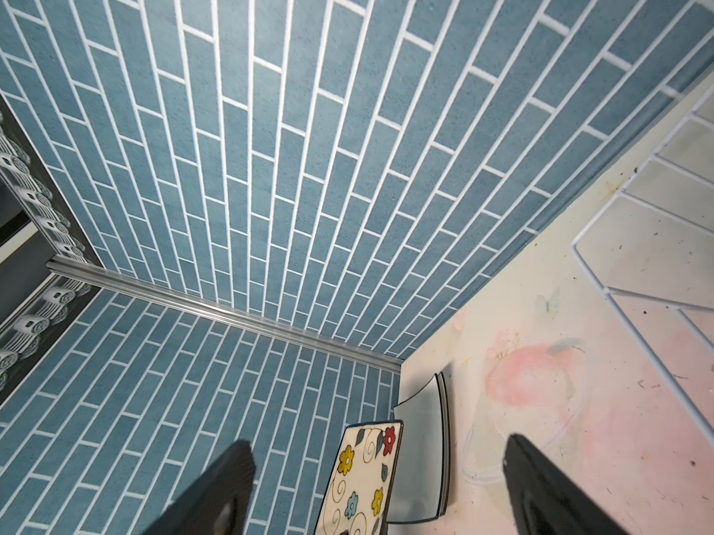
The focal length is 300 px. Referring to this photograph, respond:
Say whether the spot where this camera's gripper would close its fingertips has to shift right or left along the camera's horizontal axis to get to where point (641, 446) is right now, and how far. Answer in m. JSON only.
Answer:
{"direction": "right", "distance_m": 0.243}

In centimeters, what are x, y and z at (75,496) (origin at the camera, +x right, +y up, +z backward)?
(-53.6, -41.0, -59.1)

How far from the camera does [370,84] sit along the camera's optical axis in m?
0.39

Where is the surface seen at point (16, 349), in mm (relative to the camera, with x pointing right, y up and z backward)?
(-751, -170, -708)

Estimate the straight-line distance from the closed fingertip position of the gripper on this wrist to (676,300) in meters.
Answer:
0.33

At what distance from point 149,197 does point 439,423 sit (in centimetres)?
67.3

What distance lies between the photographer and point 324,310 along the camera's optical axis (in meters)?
0.79

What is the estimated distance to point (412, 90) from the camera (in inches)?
15.10

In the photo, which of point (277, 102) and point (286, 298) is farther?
point (286, 298)

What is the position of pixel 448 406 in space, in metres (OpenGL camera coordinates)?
(0.168, -0.239, -0.534)

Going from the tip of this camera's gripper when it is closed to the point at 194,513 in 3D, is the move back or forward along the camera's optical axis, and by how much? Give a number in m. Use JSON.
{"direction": "back", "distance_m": 0.026}

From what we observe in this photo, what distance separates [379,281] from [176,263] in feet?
1.62

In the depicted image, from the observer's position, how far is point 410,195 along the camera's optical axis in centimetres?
49.2

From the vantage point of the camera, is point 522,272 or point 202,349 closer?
point 522,272

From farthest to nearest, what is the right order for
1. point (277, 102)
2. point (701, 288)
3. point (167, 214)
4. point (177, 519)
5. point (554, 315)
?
point (167, 214)
point (277, 102)
point (554, 315)
point (701, 288)
point (177, 519)

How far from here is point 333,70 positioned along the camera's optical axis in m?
0.39

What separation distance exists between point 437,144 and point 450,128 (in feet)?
0.09

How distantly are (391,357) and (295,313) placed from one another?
1.033 feet

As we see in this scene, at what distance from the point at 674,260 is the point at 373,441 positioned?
0.47 m

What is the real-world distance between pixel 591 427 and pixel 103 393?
909 mm

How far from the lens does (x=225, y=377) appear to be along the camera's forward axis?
30.74 inches

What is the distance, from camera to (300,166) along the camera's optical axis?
1.620 feet

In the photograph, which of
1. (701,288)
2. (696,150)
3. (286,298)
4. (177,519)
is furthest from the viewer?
(286,298)

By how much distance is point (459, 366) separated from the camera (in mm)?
564

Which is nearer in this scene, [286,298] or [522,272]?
[522,272]

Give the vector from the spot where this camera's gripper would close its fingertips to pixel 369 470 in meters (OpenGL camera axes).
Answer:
(0.018, -0.268, -0.406)

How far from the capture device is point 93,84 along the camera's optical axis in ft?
1.50
